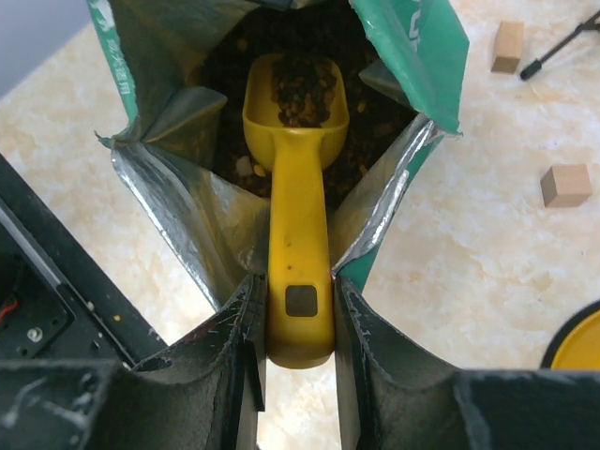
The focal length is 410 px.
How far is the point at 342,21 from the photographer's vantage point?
187 millimetres

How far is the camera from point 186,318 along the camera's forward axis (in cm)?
41.0

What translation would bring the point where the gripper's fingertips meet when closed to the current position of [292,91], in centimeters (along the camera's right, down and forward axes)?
(-0.4, -8.1, 3.2)

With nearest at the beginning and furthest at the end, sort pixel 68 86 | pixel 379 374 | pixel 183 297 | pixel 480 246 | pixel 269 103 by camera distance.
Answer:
pixel 379 374
pixel 269 103
pixel 480 246
pixel 183 297
pixel 68 86

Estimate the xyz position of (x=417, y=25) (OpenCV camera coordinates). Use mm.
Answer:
(38, -64, 128)

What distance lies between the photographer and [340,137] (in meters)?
0.176

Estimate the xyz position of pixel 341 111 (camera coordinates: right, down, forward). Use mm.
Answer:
(18, -49, 176)

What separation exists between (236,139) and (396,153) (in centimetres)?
8.9

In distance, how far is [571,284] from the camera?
35.4 cm

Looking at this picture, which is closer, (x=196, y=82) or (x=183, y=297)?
(x=196, y=82)

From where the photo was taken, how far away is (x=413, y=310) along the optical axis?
37.1cm

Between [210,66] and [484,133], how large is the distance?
33.0cm

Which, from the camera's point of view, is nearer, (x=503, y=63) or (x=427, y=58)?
(x=427, y=58)

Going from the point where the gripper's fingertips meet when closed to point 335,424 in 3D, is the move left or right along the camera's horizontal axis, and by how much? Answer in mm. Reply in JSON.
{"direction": "right", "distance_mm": 30}

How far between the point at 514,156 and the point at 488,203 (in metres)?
0.061

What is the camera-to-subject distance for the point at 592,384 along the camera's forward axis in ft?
0.104

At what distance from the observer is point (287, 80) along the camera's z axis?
0.183 meters

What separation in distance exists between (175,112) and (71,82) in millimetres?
502

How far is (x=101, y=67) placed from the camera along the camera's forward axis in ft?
1.846

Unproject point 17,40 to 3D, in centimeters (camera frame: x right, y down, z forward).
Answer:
(-41.2, -26.9, 59.9)

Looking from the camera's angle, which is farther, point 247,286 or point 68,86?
point 68,86

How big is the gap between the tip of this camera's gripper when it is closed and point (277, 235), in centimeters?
2.1

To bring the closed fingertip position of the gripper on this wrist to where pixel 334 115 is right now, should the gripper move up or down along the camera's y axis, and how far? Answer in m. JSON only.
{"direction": "up", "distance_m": 0.069}

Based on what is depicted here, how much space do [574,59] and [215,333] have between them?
514 mm

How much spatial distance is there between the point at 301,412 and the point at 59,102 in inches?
19.83

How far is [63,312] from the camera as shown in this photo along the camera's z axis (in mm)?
426

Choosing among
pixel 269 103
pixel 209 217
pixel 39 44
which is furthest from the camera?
pixel 39 44
